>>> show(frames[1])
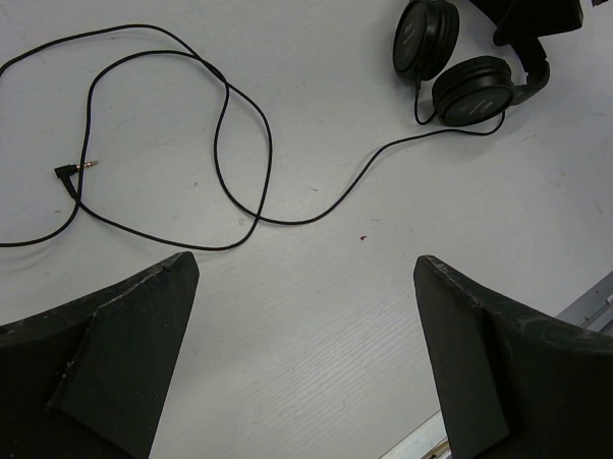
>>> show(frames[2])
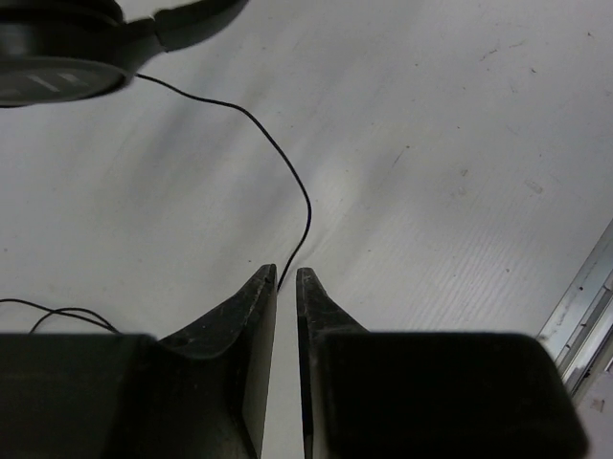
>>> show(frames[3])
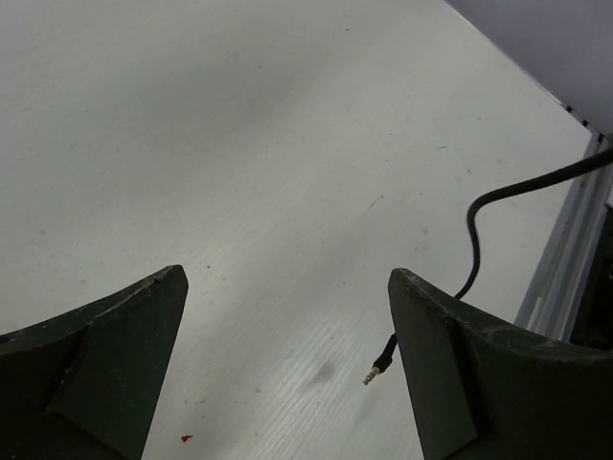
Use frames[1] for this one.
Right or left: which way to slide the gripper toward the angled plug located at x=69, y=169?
left
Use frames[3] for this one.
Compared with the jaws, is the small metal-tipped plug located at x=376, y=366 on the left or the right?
right
